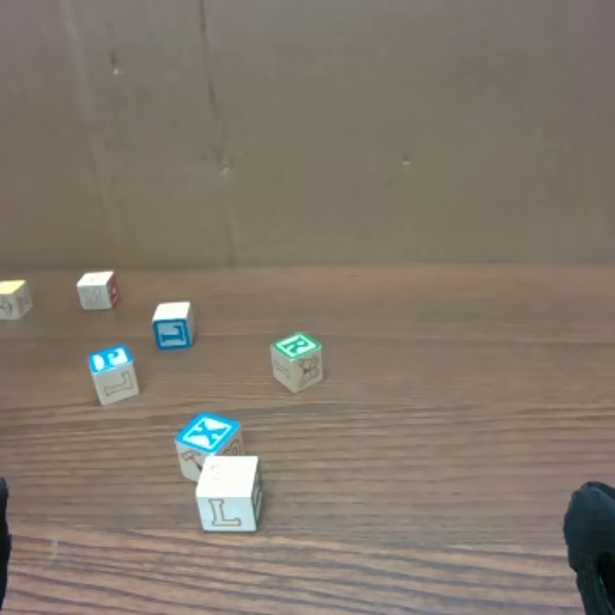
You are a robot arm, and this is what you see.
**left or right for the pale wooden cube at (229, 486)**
Left.

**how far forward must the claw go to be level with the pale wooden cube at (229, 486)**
The pale wooden cube at (229, 486) is 159 millimeters ahead.

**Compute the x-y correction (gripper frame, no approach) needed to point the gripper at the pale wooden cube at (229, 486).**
Aligning the claw with the pale wooden cube at (229, 486) in gripper coordinates takes 40 millimeters to the left and 142 millimeters down.

